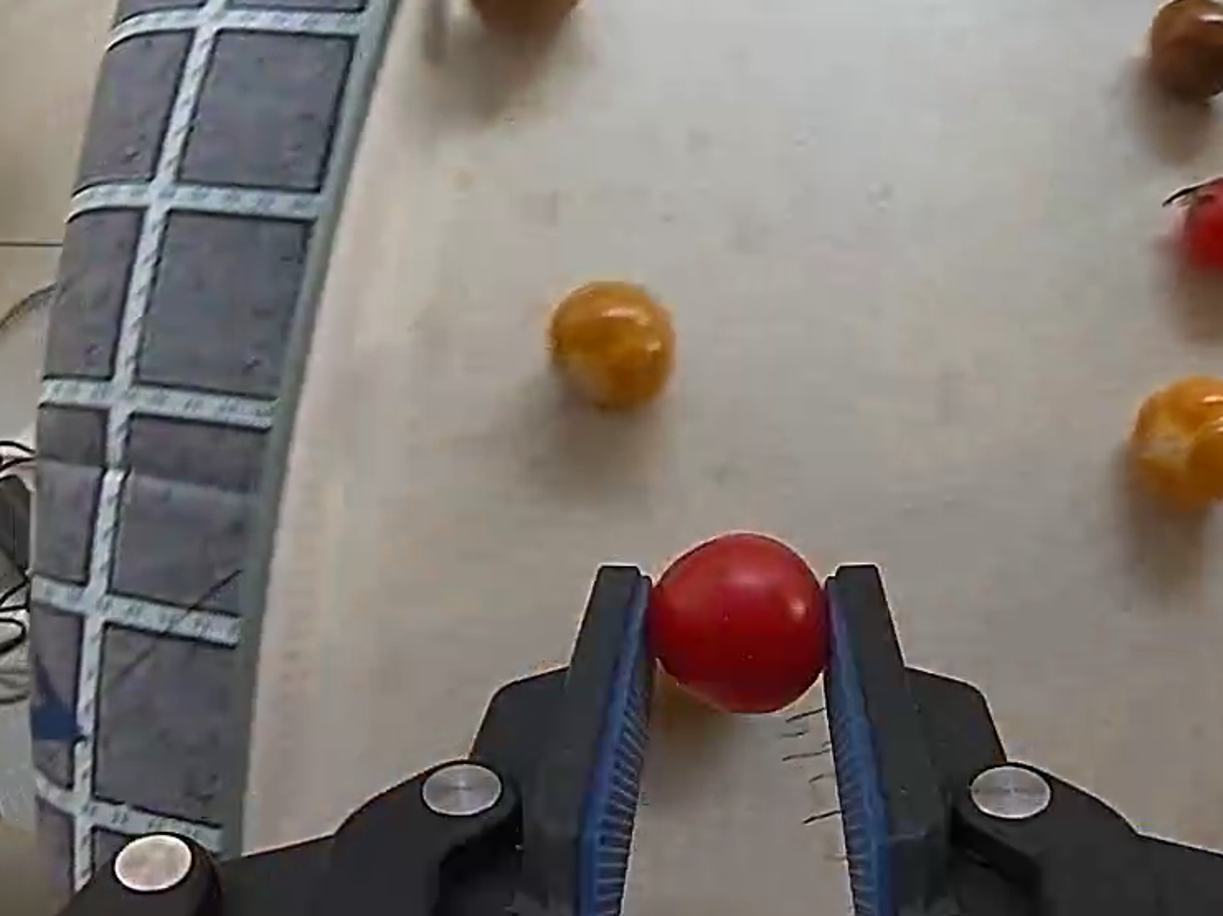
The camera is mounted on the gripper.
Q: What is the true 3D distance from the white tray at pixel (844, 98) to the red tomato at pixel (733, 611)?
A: 0.123 metres
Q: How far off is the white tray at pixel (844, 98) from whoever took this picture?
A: 0.201 metres
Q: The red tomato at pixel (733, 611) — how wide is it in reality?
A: 0.020 metres
